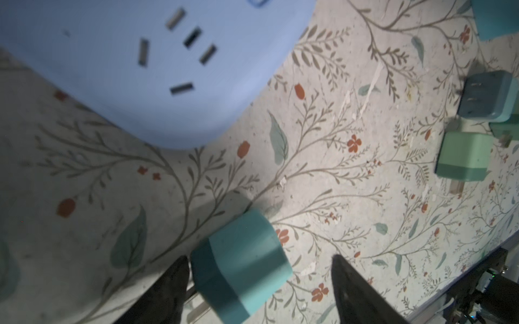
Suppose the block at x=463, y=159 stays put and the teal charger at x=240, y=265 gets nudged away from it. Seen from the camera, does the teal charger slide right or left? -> left
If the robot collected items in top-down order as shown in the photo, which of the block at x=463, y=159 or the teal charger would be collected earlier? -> the block
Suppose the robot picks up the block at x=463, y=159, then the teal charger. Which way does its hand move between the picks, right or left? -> left
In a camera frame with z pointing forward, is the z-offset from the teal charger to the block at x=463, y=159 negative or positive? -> positive
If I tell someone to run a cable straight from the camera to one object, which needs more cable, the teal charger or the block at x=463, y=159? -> the block
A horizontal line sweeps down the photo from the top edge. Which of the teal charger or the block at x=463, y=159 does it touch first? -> the block
